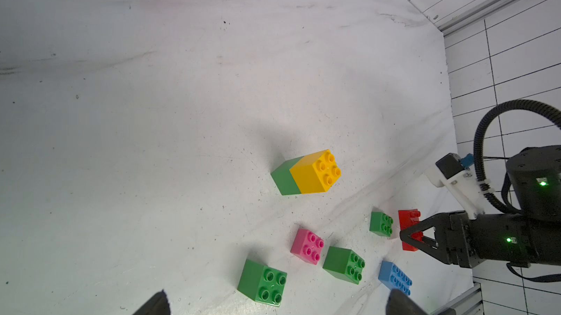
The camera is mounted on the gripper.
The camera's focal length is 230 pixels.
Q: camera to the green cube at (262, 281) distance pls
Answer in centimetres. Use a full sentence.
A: From where the picture was taken, the green cube at (262, 281) is about 23.0 centimetres away.
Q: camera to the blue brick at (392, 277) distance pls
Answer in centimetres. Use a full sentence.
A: From where the picture was taken, the blue brick at (392, 277) is about 38.5 centimetres away.
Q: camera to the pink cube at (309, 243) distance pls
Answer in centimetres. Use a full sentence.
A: From where the picture was taken, the pink cube at (309, 243) is about 29.5 centimetres away.
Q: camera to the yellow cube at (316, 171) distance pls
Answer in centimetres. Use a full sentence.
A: From where the picture was taken, the yellow cube at (316, 171) is about 23.8 centimetres away.
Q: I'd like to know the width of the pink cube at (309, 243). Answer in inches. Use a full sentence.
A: The pink cube at (309, 243) has a width of 1.4 inches.
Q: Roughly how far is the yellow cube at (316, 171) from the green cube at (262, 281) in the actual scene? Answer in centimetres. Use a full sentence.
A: The Euclidean distance from the yellow cube at (316, 171) to the green cube at (262, 281) measures 11.5 centimetres.
